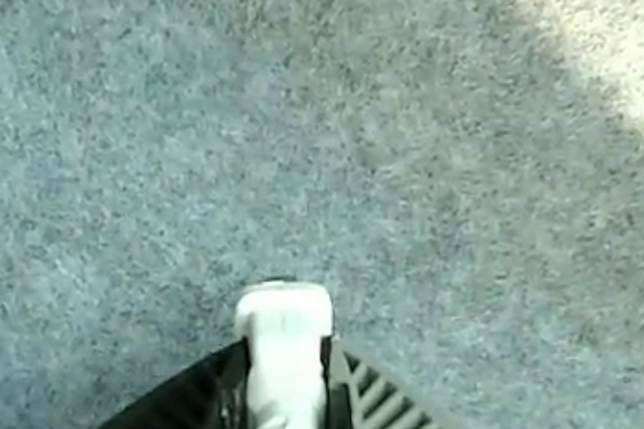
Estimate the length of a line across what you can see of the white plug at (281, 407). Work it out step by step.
Physical span: about 1.1 cm
Endpoints: (247, 407), (324, 407)
Apparent span = 324 - 247 = 77 px
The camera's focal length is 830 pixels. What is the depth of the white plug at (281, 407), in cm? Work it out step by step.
Depth = focal length * physical span / apparent span = 830 * 1.1 / 77 = 11.9 cm
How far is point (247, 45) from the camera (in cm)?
14.8
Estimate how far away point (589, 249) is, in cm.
16.0
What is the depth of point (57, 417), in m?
0.157
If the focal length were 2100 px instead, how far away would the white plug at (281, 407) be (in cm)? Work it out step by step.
Depth = focal length * physical span / apparent span = 2100 * 1.1 / 77 = 30.0 cm
